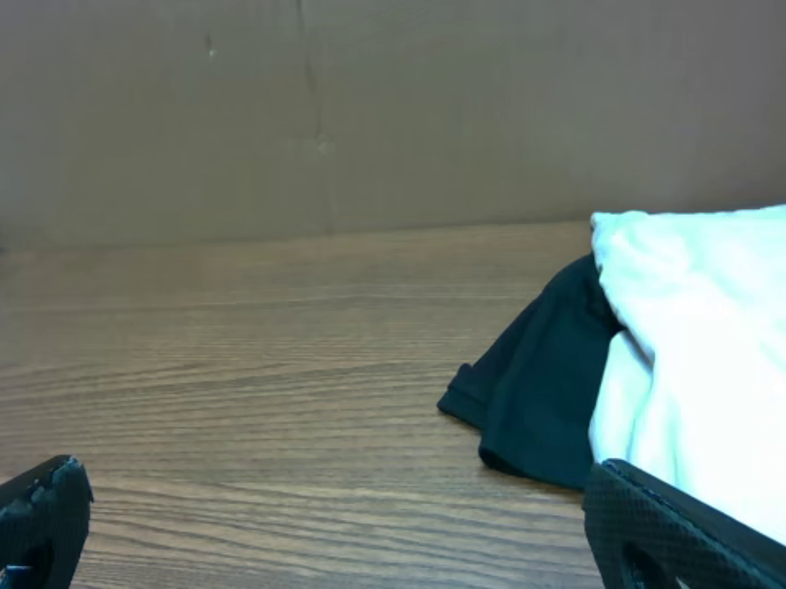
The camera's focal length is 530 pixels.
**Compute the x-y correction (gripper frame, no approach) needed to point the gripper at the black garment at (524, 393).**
Move 11.8 cm right and 12.6 cm down.

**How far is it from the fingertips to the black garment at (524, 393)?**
It's 26.9 cm.

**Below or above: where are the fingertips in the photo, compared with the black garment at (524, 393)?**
In the photo, the fingertips are below the black garment at (524, 393).

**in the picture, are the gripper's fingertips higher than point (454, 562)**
Yes.

